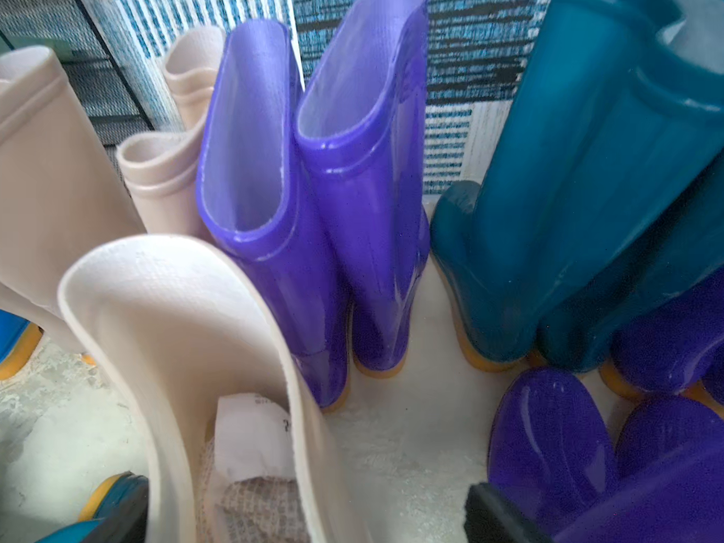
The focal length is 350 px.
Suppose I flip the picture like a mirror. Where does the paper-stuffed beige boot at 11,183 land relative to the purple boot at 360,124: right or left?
Right
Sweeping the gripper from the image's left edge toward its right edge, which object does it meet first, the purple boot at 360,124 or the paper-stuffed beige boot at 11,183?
The paper-stuffed beige boot
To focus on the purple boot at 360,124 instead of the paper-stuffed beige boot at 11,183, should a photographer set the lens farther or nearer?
Nearer
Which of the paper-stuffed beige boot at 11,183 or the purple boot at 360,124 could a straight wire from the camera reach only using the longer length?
The paper-stuffed beige boot
